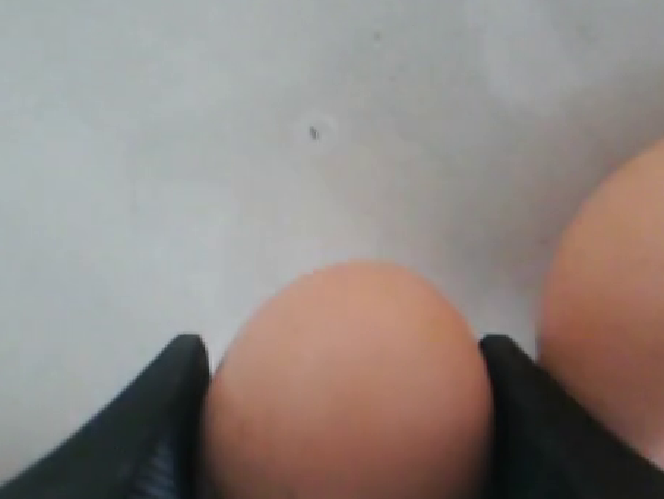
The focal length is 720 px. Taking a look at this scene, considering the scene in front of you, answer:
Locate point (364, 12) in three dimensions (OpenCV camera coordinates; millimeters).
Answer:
(6, -41, 124)

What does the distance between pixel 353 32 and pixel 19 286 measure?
0.087m

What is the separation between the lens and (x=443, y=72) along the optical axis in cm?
12.6

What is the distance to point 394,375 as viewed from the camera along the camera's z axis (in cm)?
8.8

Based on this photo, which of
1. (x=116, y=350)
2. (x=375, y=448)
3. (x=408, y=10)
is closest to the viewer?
(x=375, y=448)

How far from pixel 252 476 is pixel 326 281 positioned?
2.6 cm

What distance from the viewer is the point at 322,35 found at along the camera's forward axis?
0.414ft

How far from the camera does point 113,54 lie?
0.132 m

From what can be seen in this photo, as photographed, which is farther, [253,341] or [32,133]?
[32,133]

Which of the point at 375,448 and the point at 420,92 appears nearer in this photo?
the point at 375,448

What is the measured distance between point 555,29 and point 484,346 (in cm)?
5.5

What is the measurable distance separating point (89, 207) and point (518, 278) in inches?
3.38

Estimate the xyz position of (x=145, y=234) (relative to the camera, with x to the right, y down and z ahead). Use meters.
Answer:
(-0.037, -0.003, 0.146)

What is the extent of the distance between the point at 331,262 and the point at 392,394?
5.9 cm

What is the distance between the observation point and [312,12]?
0.125m

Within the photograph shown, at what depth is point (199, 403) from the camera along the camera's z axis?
109 mm

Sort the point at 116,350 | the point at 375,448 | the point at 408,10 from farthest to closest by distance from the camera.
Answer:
1. the point at 116,350
2. the point at 408,10
3. the point at 375,448

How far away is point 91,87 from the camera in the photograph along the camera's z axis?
13.5 cm

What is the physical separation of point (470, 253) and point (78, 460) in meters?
0.083

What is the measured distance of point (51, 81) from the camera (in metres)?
0.135

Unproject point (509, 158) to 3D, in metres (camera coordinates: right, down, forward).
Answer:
(0.033, -0.017, 0.132)

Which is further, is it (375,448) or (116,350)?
(116,350)

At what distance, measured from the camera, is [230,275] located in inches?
5.81
